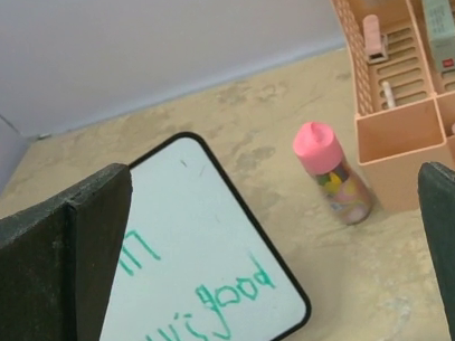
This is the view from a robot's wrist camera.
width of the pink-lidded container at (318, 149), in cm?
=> 3 cm
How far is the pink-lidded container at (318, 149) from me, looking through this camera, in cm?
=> 45 cm
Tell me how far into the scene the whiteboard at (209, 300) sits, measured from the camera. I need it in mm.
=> 443 mm
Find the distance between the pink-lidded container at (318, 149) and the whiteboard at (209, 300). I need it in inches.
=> 7 in
